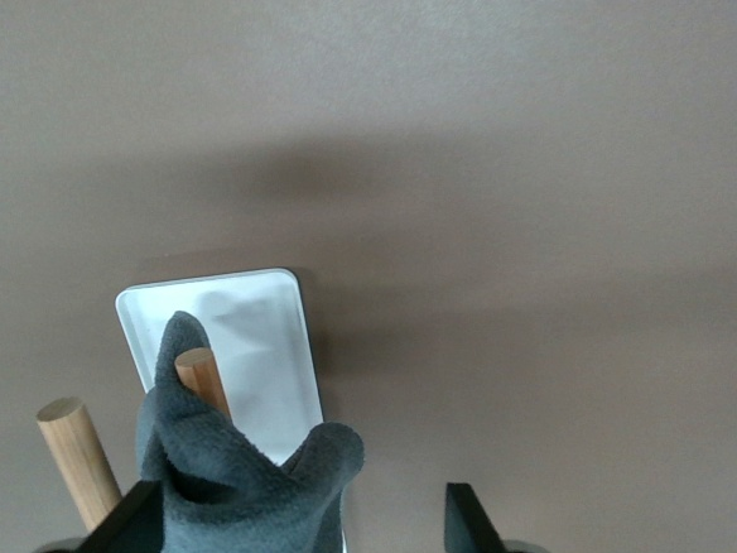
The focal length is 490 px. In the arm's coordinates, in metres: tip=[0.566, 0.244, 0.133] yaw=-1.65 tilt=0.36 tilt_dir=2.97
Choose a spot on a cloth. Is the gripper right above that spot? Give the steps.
Cloth: pixel (253, 524)
Spot straight below the gripper: (306, 493)
Offset right in the picture ~ -0.015 m
Offset up in the picture ~ 0.002 m
Picture right, in the arm's axes = (cos(yaw), sin(yaw)) = (cos(-1.65), sin(-1.65)) = (-0.079, -0.997)
Picture up, in the arm's axes = (-sin(yaw), cos(yaw)) = (0.997, -0.079)
Move = offset right * picture right + offset up * picture up = -0.015 * (-0.079, -0.997) + 0.002 * (0.997, -0.079) = (0.003, 0.015) m
Target = tip + move = (0.566, 0.244) + (0.003, 0.015) = (0.569, 0.259) m
Distance to move = sqrt(0.003**2 + 0.015**2) = 0.015 m
Lined up (within 0.02 m)? 0.015 < 0.02, so yes
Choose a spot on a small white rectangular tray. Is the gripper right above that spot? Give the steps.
Small white rectangular tray: pixel (250, 312)
Spot straight below the gripper: (306, 493)
Offset right in the picture ~ -0.044 m
Offset up in the picture ~ 0.003 m
Picture right, in the arm's axes = (cos(yaw), sin(yaw)) = (cos(-1.65), sin(-1.65)) = (-0.079, -0.997)
Picture up, in the arm's axes = (-sin(yaw), cos(yaw)) = (0.997, -0.079)
Move = offset right * picture right + offset up * picture up = -0.044 * (-0.079, -0.997) + 0.003 * (0.997, -0.079) = (0.006, 0.044) m
Target = tip + move = (0.566, 0.244) + (0.006, 0.044) = (0.572, 0.288) m
Distance to move = sqrt(0.006**2 + 0.044**2) = 0.044 m
Lined up (within 0.02 m)? 0.044 >= 0.02, so no
